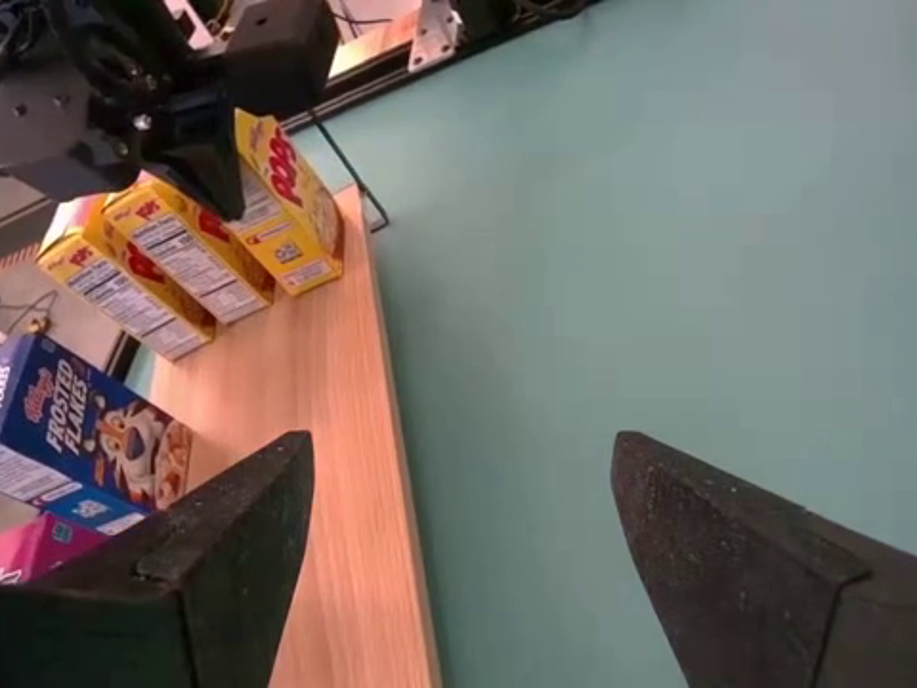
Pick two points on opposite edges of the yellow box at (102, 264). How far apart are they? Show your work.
True size ~ 12.7 cm
Edges: (55, 212), (182, 354)
Size in the image = sqrt((182 - 55)**2 + (354 - 212)**2) = 191 px
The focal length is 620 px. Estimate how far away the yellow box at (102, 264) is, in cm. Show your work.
Depth = focal length * true size / size in the image = 620 * 12.7 / 191 = 41.2 cm
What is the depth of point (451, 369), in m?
0.39
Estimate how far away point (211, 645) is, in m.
0.07
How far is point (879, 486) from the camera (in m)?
0.25
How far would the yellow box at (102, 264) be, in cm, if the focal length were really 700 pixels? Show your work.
Depth = focal length * true size / size in the image = 700 * 12.7 / 191 = 46.5 cm
